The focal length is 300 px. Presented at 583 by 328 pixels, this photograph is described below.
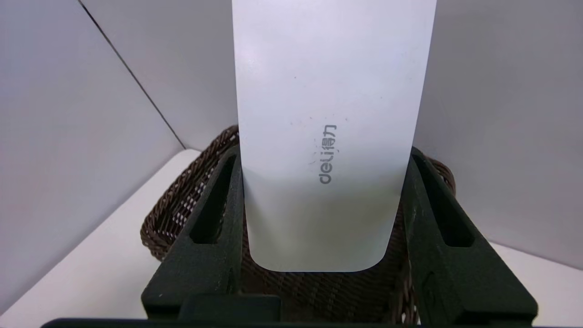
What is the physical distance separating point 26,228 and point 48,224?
0.03 meters

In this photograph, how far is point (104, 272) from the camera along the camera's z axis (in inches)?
17.34

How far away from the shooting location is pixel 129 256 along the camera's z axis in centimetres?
44.9

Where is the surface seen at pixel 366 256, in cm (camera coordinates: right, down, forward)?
(3.2, 4.0, 13.1)

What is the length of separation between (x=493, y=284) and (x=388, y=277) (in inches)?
10.27

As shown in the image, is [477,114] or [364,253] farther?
[477,114]

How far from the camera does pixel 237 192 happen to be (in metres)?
0.10

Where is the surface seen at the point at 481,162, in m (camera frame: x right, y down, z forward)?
(0.166, -0.003, 0.259)

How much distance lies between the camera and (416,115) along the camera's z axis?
103 millimetres

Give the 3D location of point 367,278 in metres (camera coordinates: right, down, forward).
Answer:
(0.079, 0.120, 0.314)

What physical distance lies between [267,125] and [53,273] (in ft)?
1.82

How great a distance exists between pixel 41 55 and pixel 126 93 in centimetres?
12.3

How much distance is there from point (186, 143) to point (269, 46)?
565mm

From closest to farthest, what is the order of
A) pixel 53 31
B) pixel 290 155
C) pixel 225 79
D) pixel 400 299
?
pixel 290 155
pixel 400 299
pixel 225 79
pixel 53 31

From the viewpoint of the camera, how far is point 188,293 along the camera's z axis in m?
0.07

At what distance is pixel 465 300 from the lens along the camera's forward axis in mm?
65

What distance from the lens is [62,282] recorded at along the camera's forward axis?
1.470 ft

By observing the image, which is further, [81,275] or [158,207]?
[81,275]

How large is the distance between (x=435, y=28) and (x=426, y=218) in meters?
0.17

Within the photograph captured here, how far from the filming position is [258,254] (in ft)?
0.44

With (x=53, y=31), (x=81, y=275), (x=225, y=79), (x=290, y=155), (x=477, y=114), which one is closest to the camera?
(x=290, y=155)

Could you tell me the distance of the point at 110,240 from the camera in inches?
19.19

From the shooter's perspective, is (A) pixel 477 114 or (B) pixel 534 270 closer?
(A) pixel 477 114
